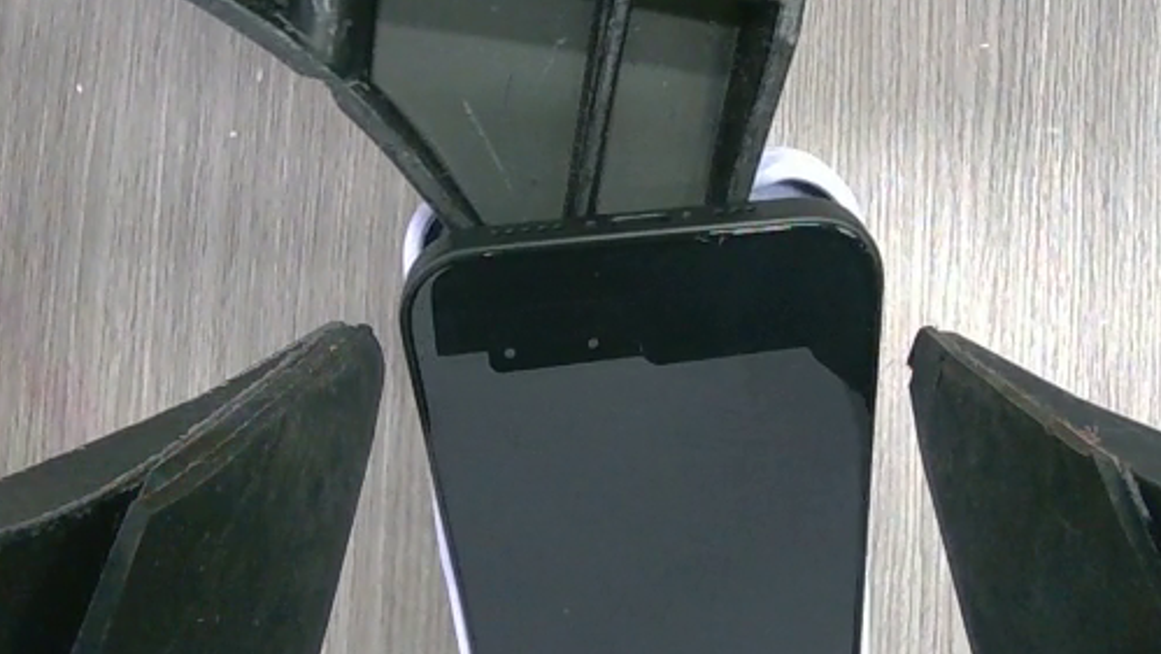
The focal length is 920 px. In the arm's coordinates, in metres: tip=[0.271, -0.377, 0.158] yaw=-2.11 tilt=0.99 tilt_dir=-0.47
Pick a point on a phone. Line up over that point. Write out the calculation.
Phone: at (645, 392)
Where the gripper would land: (644, 347)
Gap right in the image ≈ 0.002 m
Gap up in the image ≈ -0.007 m
Image right, in the arm's axes = (cos(yaw), sin(yaw)) = (cos(-2.11), sin(-2.11)) = (-0.513, -0.858)
Image up, in the arm's axes = (-sin(yaw), cos(yaw)) = (0.858, -0.513)
Move = gap right × image right + gap up × image up = 0.002 × (-0.513, -0.858) + (-0.007) × (0.858, -0.513) = (-0.007, 0.002) m
Goal = tip + move = (0.271, -0.377) + (-0.007, 0.002) = (0.264, -0.375) m
Distance to move = √((-0.007)² + 0.002²) = 0.007 m
Lined up to begin with (within 0.02 m)? 0.007 < 0.02, so yes
